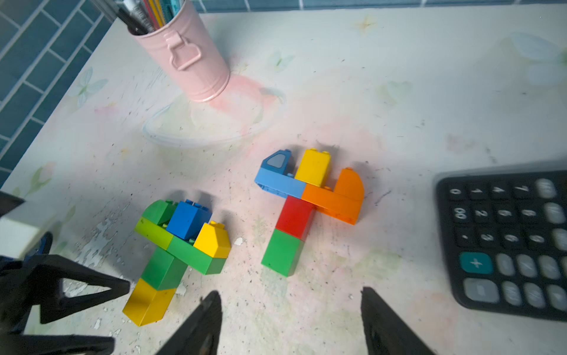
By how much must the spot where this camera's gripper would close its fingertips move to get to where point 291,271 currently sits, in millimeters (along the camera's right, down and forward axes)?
(6, 40, 127)

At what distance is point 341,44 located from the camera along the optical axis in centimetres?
34.0

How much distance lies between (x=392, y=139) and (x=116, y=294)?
1.254ft

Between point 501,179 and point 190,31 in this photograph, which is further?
point 190,31

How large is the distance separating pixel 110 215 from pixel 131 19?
0.925 ft

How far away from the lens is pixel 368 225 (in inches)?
9.27

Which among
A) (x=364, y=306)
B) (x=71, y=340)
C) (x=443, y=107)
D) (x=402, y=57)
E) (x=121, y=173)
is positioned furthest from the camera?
(x=121, y=173)

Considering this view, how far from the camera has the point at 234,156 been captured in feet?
1.03

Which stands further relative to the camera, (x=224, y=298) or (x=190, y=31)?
(x=190, y=31)

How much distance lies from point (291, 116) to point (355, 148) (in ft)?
0.36

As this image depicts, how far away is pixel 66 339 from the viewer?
0.16m

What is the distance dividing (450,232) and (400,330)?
0.612 ft

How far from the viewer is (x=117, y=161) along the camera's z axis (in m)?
0.38

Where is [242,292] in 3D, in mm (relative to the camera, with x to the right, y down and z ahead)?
(-54, 124, 245)

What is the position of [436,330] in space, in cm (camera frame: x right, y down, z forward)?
(14.4, 13.0, 19.1)

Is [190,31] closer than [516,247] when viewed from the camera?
No

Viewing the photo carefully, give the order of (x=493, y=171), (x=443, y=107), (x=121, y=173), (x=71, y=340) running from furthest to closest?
(x=121, y=173)
(x=443, y=107)
(x=493, y=171)
(x=71, y=340)

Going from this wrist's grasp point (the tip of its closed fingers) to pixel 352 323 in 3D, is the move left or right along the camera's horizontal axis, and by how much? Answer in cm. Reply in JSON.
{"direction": "right", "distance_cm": 6.8}

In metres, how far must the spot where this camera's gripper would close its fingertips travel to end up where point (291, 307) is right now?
0.15

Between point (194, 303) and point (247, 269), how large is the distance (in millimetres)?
79

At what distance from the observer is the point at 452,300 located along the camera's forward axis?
19.6 centimetres

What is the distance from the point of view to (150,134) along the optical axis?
0.38 meters

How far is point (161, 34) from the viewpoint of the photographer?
26.3cm

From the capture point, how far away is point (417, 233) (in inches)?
8.72

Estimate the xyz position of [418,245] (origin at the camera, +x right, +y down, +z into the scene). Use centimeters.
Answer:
(14.4, 6.2, 21.7)

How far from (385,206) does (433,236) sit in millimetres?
54

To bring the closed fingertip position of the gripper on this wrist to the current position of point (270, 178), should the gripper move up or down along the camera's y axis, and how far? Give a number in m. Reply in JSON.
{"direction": "up", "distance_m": 0.056}
